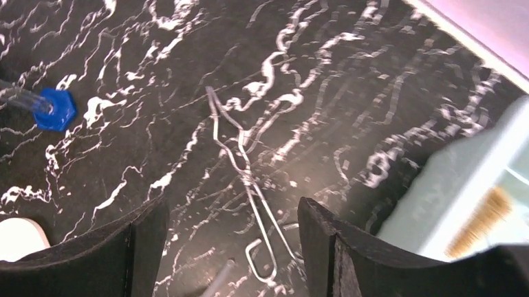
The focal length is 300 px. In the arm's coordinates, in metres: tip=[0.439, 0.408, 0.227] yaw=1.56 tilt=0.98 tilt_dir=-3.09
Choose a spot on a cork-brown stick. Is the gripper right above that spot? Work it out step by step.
Cork-brown stick: pixel (481, 220)
Spot straight below the gripper: (253, 201)
Error right in the picture ≈ 0.247 m
Error up in the picture ≈ -0.022 m
Picture right, in the arm's axes = (cos(yaw), sin(yaw)) = (cos(1.56), sin(1.56)) = (0.011, 1.000)
Picture up, in the arm's axes = (-sin(yaw), cos(yaw)) = (-1.000, 0.011)
Move = error right * picture right + error up * picture up = 0.247 * (0.011, 1.000) + (-0.022) * (-1.000, 0.011) = (0.025, 0.247) m
New position = tip + move = (0.439, 0.408) + (0.025, 0.247) = (0.464, 0.655) m
Distance to move = sqrt(0.025^2 + 0.247^2) = 0.248 m
Lined up (within 0.02 m)? 0.248 >= 0.02, so no
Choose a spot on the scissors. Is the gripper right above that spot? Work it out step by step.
Scissors: pixel (248, 179)
Spot straight below the gripper: (253, 201)
Error right in the picture ≈ -0.005 m
Error up in the picture ≈ 0.026 m
Picture right, in the arm's axes = (cos(yaw), sin(yaw)) = (cos(1.56), sin(1.56)) = (0.011, 1.000)
Picture up, in the arm's axes = (-sin(yaw), cos(yaw)) = (-1.000, 0.011)
Move = error right * picture right + error up * picture up = -0.005 * (0.011, 1.000) + 0.026 * (-1.000, 0.011) = (-0.026, -0.005) m
New position = tip + move = (0.439, 0.408) + (-0.026, -0.005) = (0.413, 0.403) m
Distance to move = sqrt((-0.026)^2 + (-0.005)^2) = 0.026 m
Lined up (within 0.02 m)? 0.026 >= 0.02, so no
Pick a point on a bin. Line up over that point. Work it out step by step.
Bin: pixel (451, 199)
Spot straight below the gripper: (253, 201)
Error right in the picture ≈ 0.148 m
Error up in the picture ≈ 0.001 m
Picture right, in the arm's axes = (cos(yaw), sin(yaw)) = (cos(1.56), sin(1.56)) = (0.011, 1.000)
Picture up, in the arm's axes = (-sin(yaw), cos(yaw)) = (-1.000, 0.011)
Move = error right * picture right + error up * picture up = 0.148 * (0.011, 1.000) + 0.001 * (-1.000, 0.011) = (0.001, 0.148) m
New position = tip + move = (0.439, 0.408) + (0.001, 0.148) = (0.440, 0.556) m
Distance to move = sqrt(0.001^2 + 0.148^2) = 0.148 m
Lined up before moving (within 0.02 m)? 0.148 >= 0.02, so no
